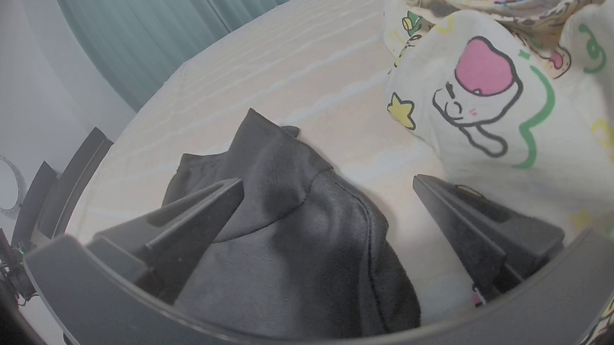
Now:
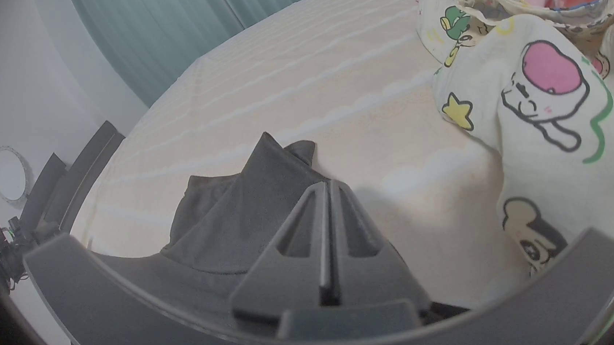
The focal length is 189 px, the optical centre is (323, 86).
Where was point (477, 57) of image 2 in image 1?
[418, 56]
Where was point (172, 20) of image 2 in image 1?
[158, 25]
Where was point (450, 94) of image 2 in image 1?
[393, 94]
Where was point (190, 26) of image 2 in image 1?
[177, 30]
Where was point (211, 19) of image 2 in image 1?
[197, 23]
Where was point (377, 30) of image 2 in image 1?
[346, 32]
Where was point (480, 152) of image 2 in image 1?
[425, 150]
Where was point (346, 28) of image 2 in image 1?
[319, 32]
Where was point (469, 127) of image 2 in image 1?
[412, 126]
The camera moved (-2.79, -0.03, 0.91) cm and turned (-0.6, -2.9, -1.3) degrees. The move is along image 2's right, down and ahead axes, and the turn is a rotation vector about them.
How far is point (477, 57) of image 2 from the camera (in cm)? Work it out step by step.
In image 1: (418, 56)
Lens distortion: too large to triangulate
Depth by eye ≈ 8.8 cm
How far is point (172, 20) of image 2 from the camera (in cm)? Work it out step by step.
In image 1: (158, 25)
Lens distortion: too large to triangulate
Depth by eye ≈ 122.1 cm
